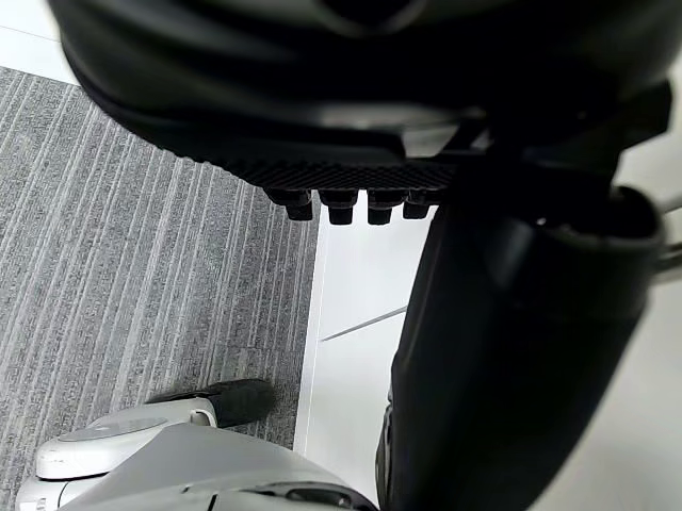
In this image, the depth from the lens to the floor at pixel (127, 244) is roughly 563 mm.
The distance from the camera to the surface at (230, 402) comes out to 549 mm.
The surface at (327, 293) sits 538 mm from the camera.
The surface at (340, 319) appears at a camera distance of 444 mm.
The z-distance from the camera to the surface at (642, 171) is 141 mm.
